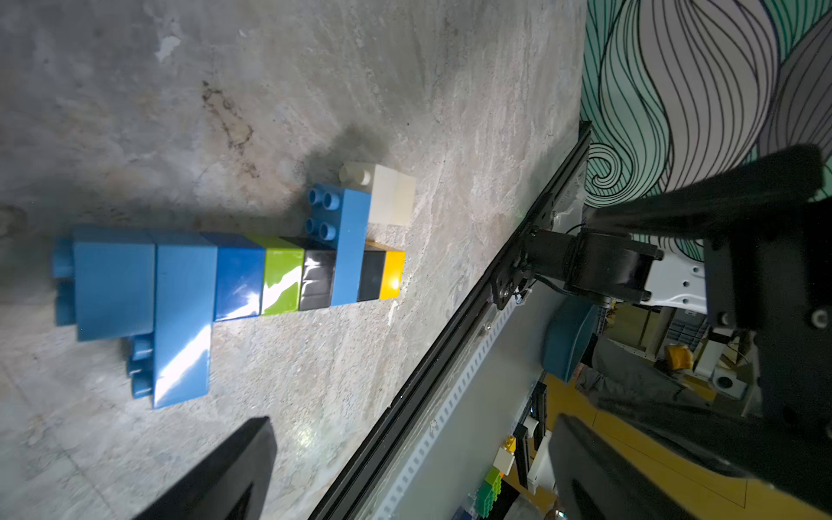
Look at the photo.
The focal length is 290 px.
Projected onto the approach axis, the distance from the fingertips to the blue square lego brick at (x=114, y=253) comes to 0.03 m.
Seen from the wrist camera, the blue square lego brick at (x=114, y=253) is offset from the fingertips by 0.10 m left.
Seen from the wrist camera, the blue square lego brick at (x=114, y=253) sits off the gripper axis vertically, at 0.05 m up.
